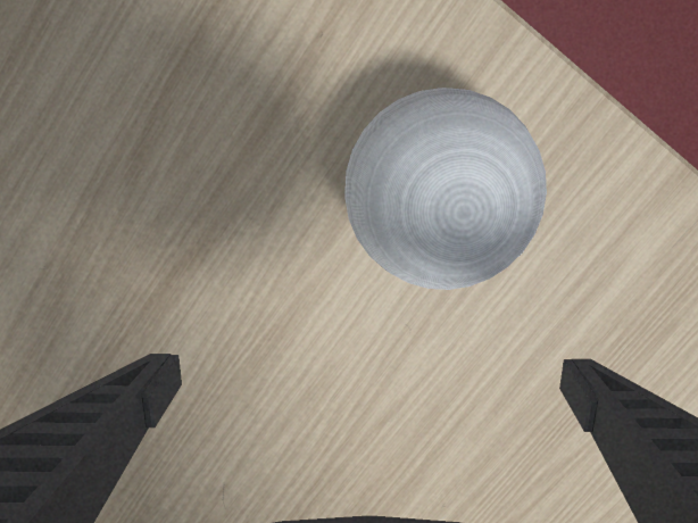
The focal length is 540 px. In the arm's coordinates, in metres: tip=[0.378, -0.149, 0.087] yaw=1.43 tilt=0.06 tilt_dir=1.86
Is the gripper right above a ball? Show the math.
Ball: at (445, 188)
Where the gripper would land: (362, 265)
Gap right in the picture: about 0.017 m
Gap up in the picture: about 0.038 m
Picture right, in the arm's axes = (cos(yaw), sin(yaw)) = (cos(1.43), sin(1.43)) = (0.140, 0.990)
Picture up, in the arm's axes = (-sin(yaw), cos(yaw)) = (-0.990, 0.140)
Move = gap right * picture right + gap up * picture up = 0.017 * (0.140, 0.990) + 0.038 * (-0.990, 0.140) = (-0.035, 0.022) m
New position = tip + move = (0.378, -0.149) + (-0.035, 0.022) = (0.343, -0.127) m
Distance to move = sqrt((-0.035)^2 + 0.022^2) = 0.041 m
Lined up (within 0.02 m)? 0.041 >= 0.02, so no
